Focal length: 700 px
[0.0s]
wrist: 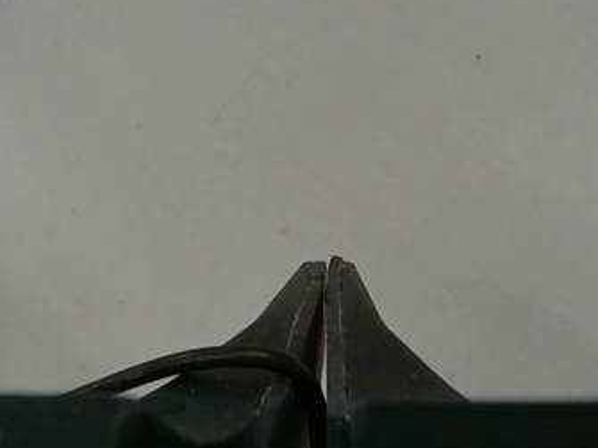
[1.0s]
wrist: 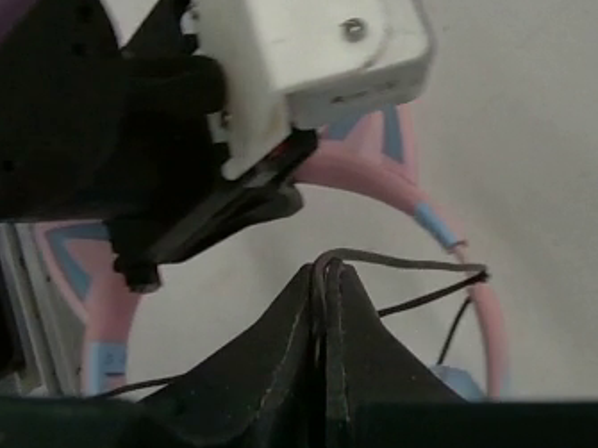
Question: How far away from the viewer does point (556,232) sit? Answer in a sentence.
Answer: Point (556,232) has a depth from the camera of 17 inches.

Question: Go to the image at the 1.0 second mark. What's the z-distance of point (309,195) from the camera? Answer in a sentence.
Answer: As far as I can tell, point (309,195) is 20 inches from the camera.

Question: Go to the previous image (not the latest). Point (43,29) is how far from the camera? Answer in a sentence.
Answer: Relative to the camera, point (43,29) sits at a depth of 26 inches.

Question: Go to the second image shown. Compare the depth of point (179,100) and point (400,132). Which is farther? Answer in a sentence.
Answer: Between point (179,100) and point (400,132), the one lying at greater depth is point (400,132).

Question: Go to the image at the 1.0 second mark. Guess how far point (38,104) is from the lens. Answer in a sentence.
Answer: In camera coordinates, point (38,104) has a depth of 5 inches.

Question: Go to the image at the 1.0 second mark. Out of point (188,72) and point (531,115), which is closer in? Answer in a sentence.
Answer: In the comparison between point (188,72) and point (531,115), the closer to the camera is point (188,72).

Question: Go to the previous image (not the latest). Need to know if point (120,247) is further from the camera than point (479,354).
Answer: yes

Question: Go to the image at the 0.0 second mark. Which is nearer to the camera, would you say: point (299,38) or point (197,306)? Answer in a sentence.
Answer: Of point (197,306) and point (299,38), the one nearer the lens is point (197,306).

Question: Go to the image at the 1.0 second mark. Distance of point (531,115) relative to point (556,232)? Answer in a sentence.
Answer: From point (556,232) to point (531,115) it is 4 inches.

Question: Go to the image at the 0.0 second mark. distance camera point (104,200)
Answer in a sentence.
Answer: Seen from the camera, point (104,200) lies at a depth of 20 inches.

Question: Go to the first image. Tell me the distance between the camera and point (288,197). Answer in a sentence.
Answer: The distance from the camera to point (288,197) is 18 inches.

